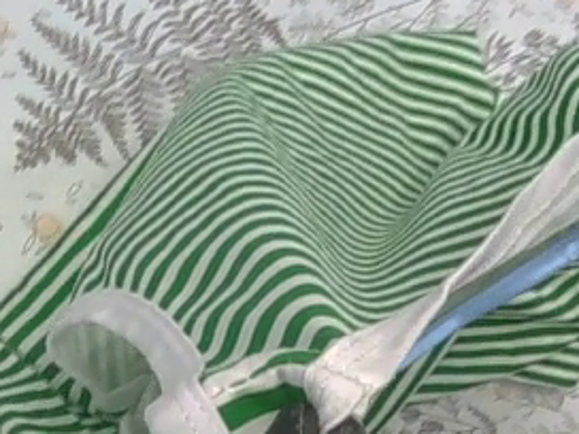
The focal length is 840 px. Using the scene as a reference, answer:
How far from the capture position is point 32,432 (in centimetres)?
30.7

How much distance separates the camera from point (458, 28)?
506mm

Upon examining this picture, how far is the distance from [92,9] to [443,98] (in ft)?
0.605

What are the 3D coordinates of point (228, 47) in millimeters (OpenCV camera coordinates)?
(-30, -84, 438)

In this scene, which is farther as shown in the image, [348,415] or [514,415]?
[514,415]

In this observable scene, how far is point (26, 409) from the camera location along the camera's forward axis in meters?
0.314

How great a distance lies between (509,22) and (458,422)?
25.1 cm

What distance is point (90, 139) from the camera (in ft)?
1.295

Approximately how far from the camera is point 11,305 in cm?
35.0

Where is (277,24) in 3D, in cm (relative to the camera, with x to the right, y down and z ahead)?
(-0.5, -9.9, 45.4)

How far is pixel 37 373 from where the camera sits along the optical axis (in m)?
0.323

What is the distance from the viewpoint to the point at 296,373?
0.159 meters

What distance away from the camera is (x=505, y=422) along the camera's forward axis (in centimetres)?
46.9

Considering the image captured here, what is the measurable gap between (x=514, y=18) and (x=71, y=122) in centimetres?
29.0

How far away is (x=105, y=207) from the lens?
1.212ft

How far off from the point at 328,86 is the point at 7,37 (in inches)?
6.01

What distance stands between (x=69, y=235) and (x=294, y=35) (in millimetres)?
168

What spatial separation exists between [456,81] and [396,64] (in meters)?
0.036

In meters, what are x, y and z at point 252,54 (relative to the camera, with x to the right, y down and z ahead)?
(-0.018, -0.082, 0.443)
